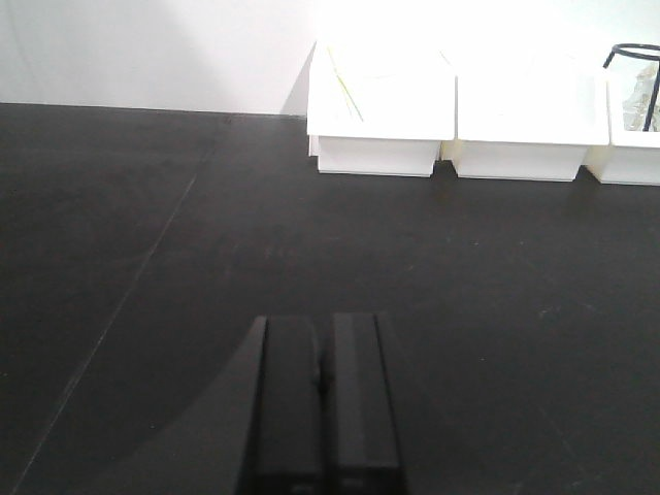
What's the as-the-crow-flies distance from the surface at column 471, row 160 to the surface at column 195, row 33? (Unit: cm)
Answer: The Euclidean distance from the surface at column 471, row 160 to the surface at column 195, row 33 measures 41.8 cm.
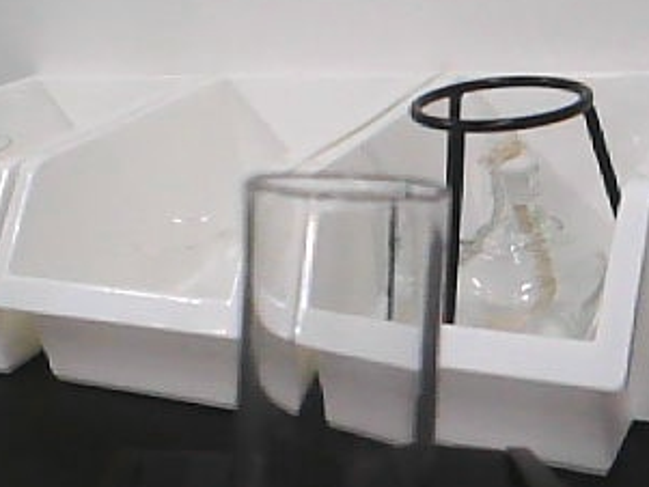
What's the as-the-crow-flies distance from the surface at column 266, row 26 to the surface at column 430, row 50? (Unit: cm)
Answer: The Euclidean distance from the surface at column 266, row 26 to the surface at column 430, row 50 measures 11.0 cm.
